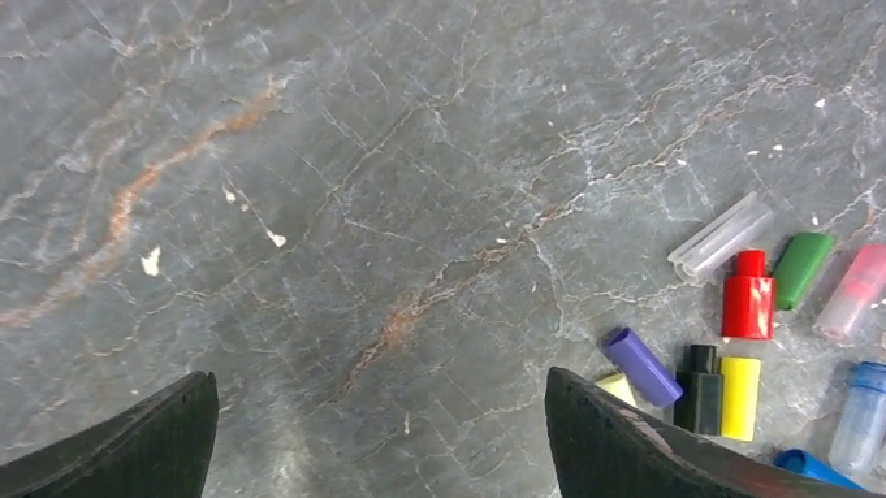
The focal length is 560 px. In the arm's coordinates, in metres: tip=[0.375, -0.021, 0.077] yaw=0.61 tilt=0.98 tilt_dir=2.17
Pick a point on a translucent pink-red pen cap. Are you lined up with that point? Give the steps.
Translucent pink-red pen cap: at (867, 276)
Going straight down, the gripper lands at: (381, 379)
Error right in the picture ≈ 0.185 m
Error up in the picture ≈ 0.036 m
Picture right, in the arm's axes = (cos(yaw), sin(yaw)) = (cos(0.61), sin(0.61)) = (0.820, 0.573)
Picture up, in the arm's axes = (-sin(yaw), cos(yaw)) = (-0.573, 0.820)
Move = error right × picture right + error up × picture up = 0.185 × (0.820, 0.573) + 0.036 × (-0.573, 0.820) = (0.131, 0.136) m
Goal = tip + move = (0.375, -0.021) + (0.131, 0.136) = (0.506, 0.115) m
Distance to move = √(0.131² + 0.136²) = 0.189 m
Lined up (within 0.02 m)? 0.189 ≥ 0.02, so no
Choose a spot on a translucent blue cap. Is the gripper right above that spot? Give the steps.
Translucent blue cap: at (874, 376)
Going straight down, the gripper lands at: (381, 379)
Error right in the picture ≈ 0.186 m
Error up in the picture ≈ -0.002 m
Picture right, in the arm's axes = (cos(yaw), sin(yaw)) = (cos(0.61), sin(0.61)) = (0.820, 0.573)
Picture up, in the arm's axes = (-sin(yaw), cos(yaw)) = (-0.573, 0.820)
Move = error right × picture right + error up × picture up = 0.186 × (0.820, 0.573) + (-0.002) × (-0.573, 0.820) = (0.154, 0.105) m
Goal = tip + move = (0.375, -0.021) + (0.154, 0.105) = (0.529, 0.084) m
Distance to move = √(0.154² + 0.105²) = 0.186 m
Lined up (within 0.02 m)? 0.186 ≥ 0.02, so no
